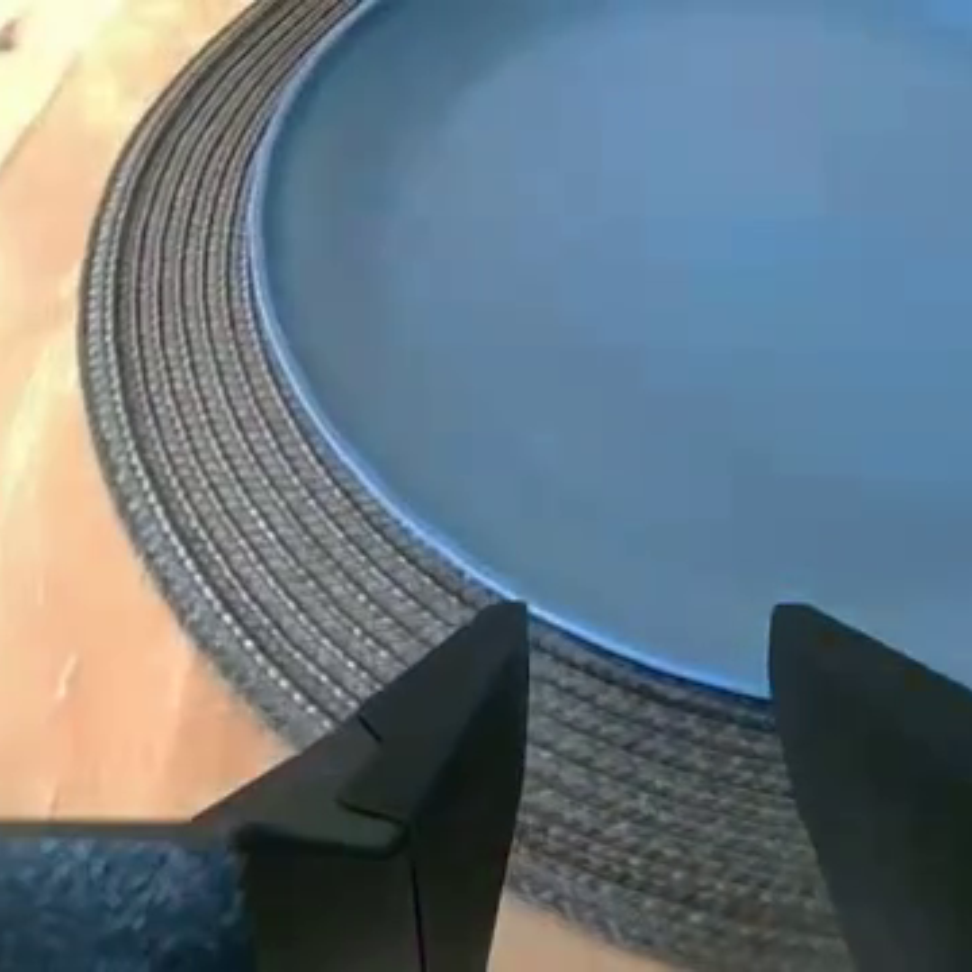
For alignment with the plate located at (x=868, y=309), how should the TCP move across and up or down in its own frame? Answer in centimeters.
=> right by 6.4 cm, up by 2.5 cm
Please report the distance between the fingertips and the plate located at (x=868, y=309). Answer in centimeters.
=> 13.9 cm
